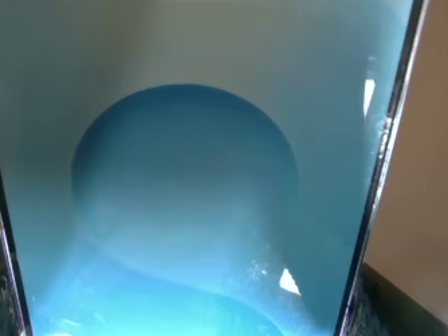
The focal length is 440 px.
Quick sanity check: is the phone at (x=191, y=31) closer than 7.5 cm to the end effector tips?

Yes.

